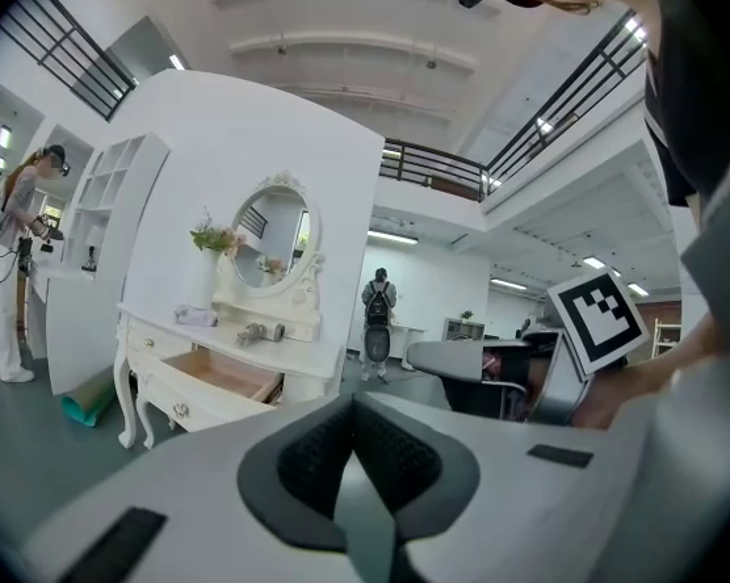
What's the depth of the spot at [261, 334] in this frame, in centimetres? roughly 65.1 cm
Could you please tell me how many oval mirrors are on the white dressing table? One
Could you work out the distance between pixel [380, 126] and the spot at [261, 334], in centimetres? roughly 535.5 cm
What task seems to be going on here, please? Possibly tidying a dressing table
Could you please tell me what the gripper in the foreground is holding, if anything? Nothing, it appears empty
